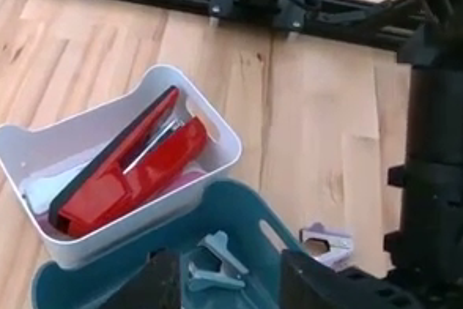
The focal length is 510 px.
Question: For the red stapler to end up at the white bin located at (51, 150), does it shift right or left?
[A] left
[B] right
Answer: [A]

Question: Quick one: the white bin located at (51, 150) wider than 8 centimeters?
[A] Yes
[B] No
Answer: [A]

